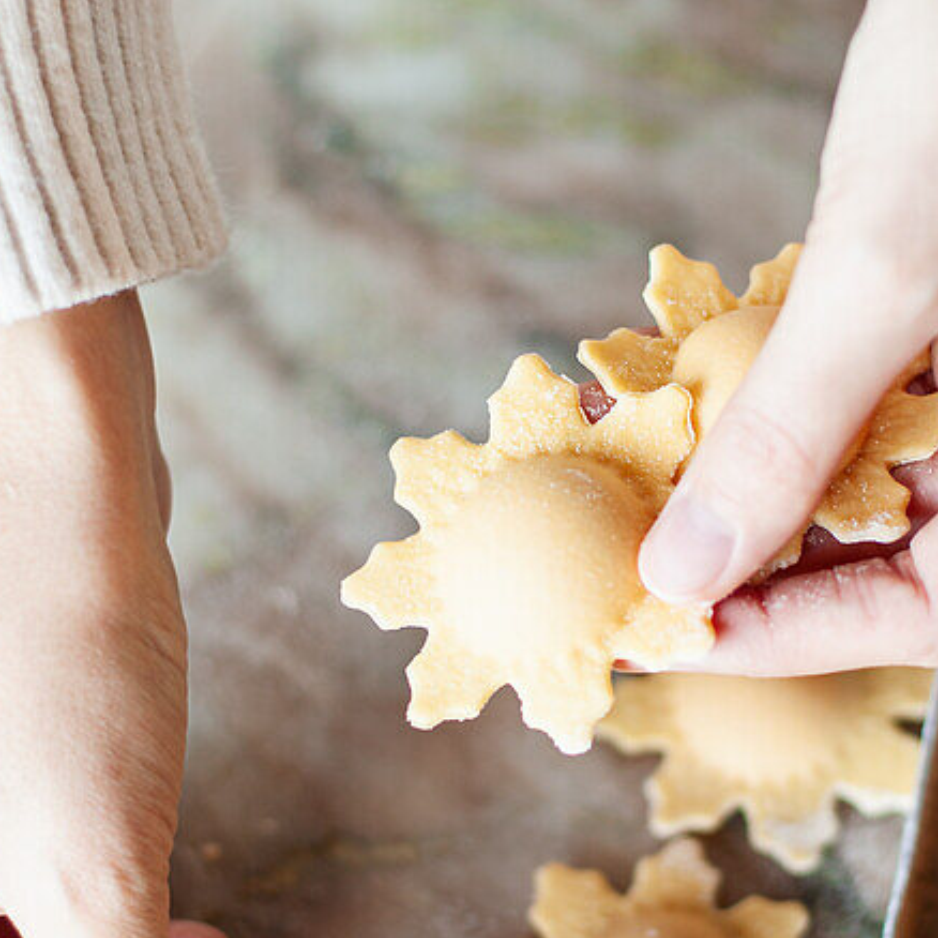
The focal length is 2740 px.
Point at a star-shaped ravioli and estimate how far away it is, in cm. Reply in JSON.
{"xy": [536, 557], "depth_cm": 49.1}
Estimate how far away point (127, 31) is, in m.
0.488
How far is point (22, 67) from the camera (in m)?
0.465
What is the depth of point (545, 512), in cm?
49.4
